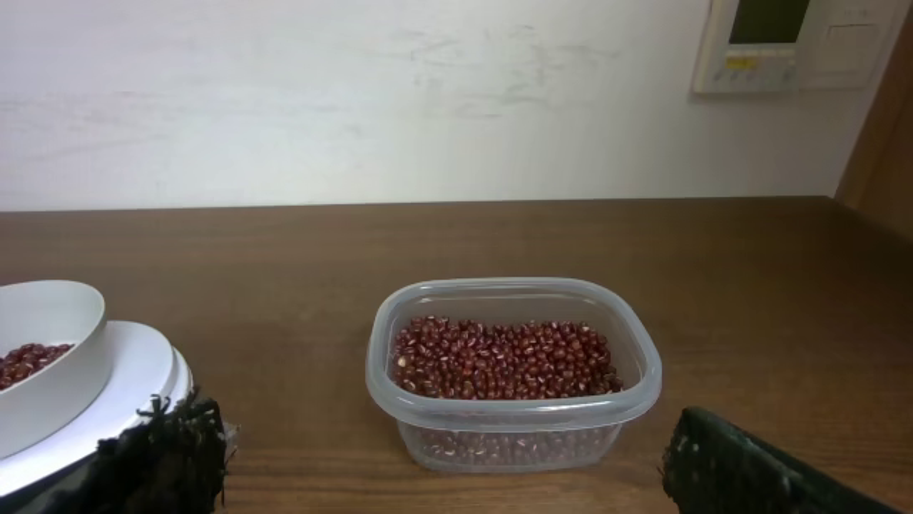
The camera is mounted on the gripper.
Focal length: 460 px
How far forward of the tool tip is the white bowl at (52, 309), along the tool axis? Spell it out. one hundred eighty-seven millimetres
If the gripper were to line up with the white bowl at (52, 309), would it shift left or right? left
